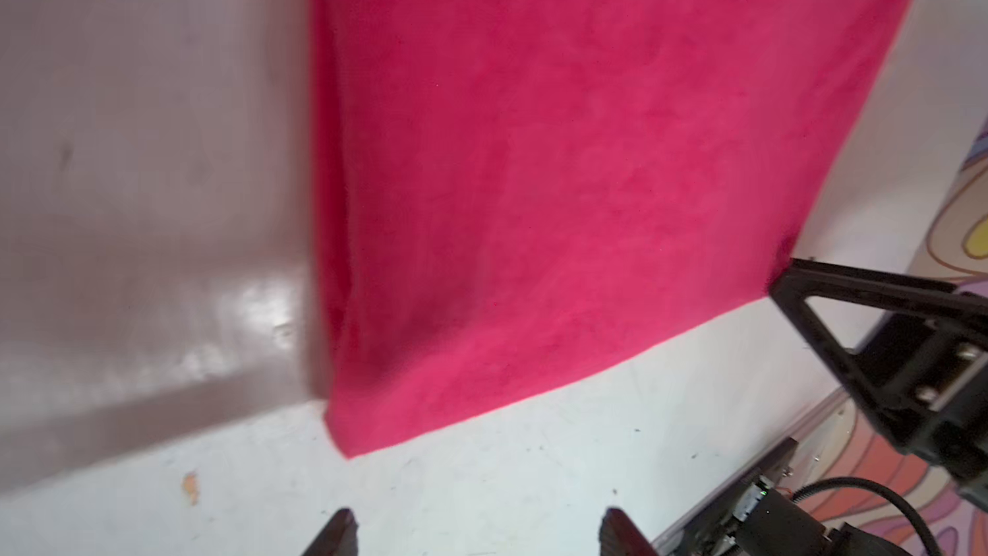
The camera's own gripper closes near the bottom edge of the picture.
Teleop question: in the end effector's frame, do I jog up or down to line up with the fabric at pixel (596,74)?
Up
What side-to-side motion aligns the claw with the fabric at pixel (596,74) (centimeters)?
Right: 2.8 cm
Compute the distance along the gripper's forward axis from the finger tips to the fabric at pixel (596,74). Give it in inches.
About 1.8 in
